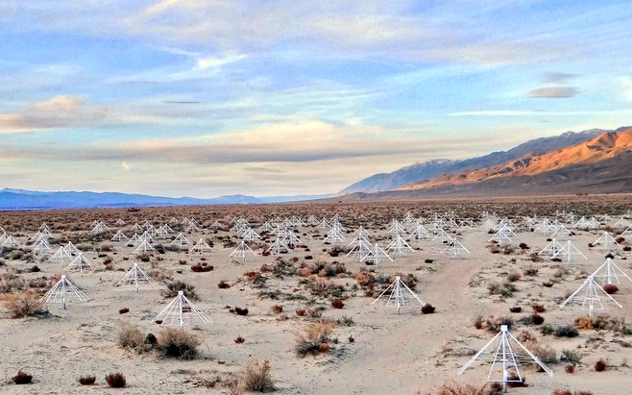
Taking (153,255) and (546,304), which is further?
(153,255)

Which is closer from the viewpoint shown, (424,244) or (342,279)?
(342,279)

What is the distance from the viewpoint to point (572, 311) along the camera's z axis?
81.3 feet

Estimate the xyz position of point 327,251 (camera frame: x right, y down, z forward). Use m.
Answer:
(0.71, 3.67, 45.52)

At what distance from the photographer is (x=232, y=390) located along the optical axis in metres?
15.2

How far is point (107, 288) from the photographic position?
100 ft

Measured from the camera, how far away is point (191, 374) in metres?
17.1

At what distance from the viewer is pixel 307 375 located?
17.4 m

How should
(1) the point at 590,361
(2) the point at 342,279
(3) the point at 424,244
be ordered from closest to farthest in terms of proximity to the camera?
1. (1) the point at 590,361
2. (2) the point at 342,279
3. (3) the point at 424,244

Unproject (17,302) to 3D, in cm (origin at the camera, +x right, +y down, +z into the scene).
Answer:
(-1088, 383, 2401)

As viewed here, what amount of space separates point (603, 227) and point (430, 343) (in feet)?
137

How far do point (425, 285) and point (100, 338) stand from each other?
15873 mm

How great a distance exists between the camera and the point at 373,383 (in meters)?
16.8

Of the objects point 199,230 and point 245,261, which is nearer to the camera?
point 245,261

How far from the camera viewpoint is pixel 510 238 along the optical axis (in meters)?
49.9

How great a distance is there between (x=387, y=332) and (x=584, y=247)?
25751 mm

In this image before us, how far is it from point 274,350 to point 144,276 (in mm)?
14601

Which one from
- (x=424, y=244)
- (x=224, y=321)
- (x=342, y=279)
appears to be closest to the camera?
(x=224, y=321)

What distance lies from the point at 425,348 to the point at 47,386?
35.3 ft

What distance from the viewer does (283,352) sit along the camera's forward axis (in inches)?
781

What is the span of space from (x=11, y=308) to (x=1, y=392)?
966 centimetres

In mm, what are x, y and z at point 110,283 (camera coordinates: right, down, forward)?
(-9927, 4151, 32068)

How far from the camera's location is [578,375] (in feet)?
56.6
